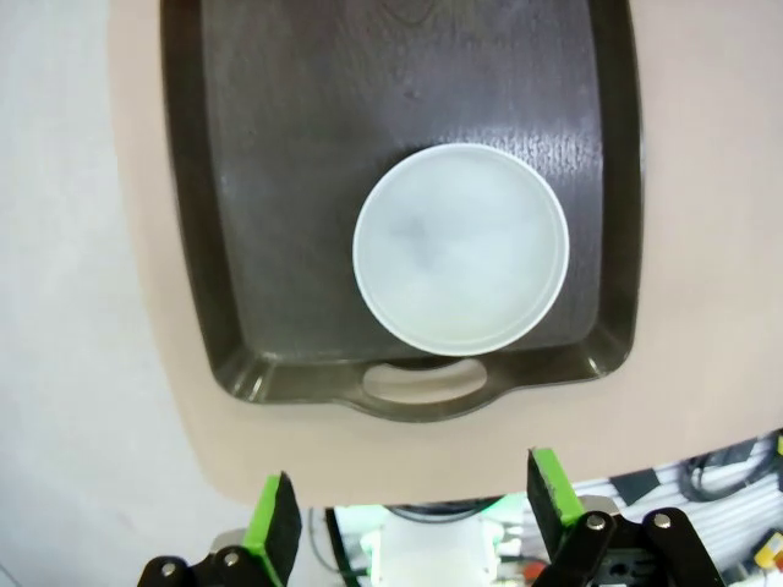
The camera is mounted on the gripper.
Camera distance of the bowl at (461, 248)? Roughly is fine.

27 cm

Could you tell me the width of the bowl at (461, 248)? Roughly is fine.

14 cm

